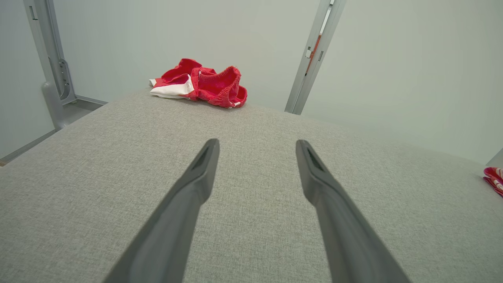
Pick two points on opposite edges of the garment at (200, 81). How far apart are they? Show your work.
Real span: about 19.2 cm
Edge pixels: (162, 75), (245, 89)
Span in the image = sqrt((245 - 162)^2 + (89 - 75)^2) = 84 px
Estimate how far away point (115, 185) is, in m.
0.212
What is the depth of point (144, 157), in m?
0.253
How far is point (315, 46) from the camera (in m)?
0.677
